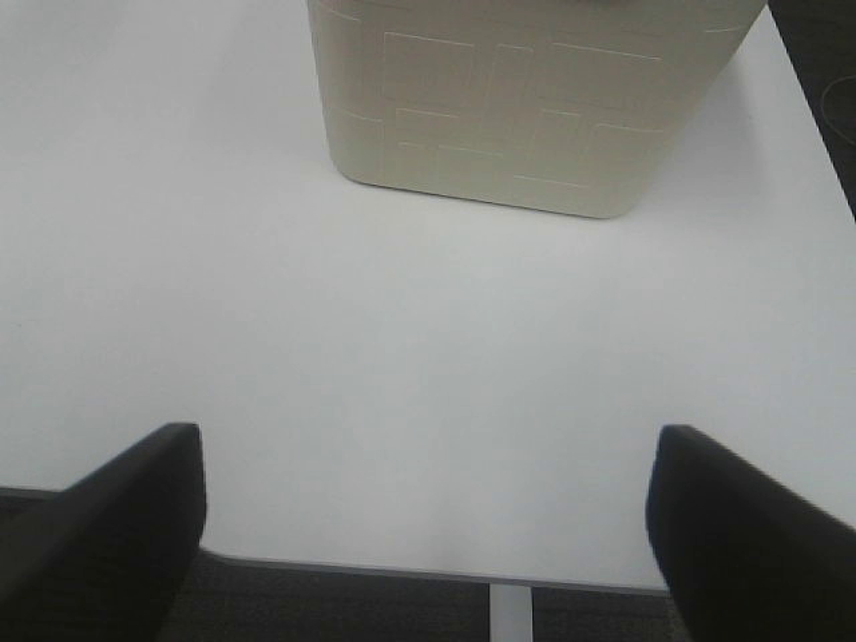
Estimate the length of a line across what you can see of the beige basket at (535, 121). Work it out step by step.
Real size ≈ 21.3 cm
Edge pixels: (323, 109), (694, 109)
Size in the image = 694 - 323 = 371 px
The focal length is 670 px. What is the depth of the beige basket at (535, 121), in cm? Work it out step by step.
Distance = focal length * real size / size in the image = 670 * 21.3 / 371 = 38.5 cm
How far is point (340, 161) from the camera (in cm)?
44.9
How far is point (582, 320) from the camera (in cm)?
41.9
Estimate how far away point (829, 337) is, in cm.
42.5
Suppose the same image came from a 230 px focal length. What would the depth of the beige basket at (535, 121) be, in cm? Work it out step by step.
Distance = focal length * real size / size in the image = 230 * 21.3 / 371 = 13.2 cm
